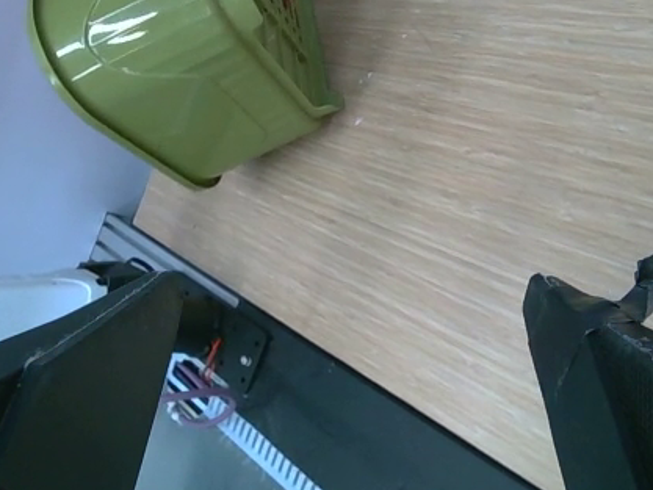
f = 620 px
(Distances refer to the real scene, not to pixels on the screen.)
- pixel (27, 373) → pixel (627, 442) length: 8.9cm.
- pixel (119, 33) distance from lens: 44.3cm.
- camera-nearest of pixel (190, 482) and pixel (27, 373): Pixel (27, 373).
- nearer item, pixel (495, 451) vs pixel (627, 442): Pixel (627, 442).
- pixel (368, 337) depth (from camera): 55.7cm.
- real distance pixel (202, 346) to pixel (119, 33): 34.3cm.
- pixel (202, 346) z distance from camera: 66.6cm.
